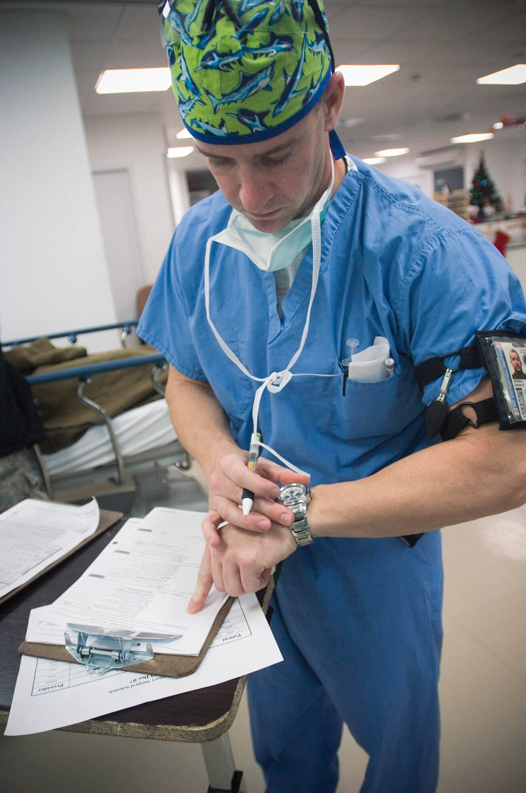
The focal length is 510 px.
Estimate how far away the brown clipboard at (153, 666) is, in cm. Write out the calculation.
Edge pixels: (18, 653), (231, 608)
True size: about 28.2 cm
Size in the image = sqrt((231 - 18)^2 + (653 - 608)^2) = 218 px
Depth = focal length * true size / size in the image = 510 * 28.2 / 218 = 66.0 cm
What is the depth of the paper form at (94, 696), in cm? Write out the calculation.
Edge pixels: (12, 699), (271, 629)
True size: about 33.9 cm
Size in the image = sqrt((271 - 12)^2 + (699 - 629)^2) = 268 px
Depth = focal length * true size / size in the image = 510 * 33.9 / 268 = 64.5 cm
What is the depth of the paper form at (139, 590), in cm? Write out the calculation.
Edge pixels: (53, 601), (226, 600)
True size: about 27.2 cm
Size in the image = sqrt((226 - 53)^2 + (601 - 600)^2) = 173 px
Depth = focal length * true size / size in the image = 510 * 27.2 / 173 = 80.2 cm
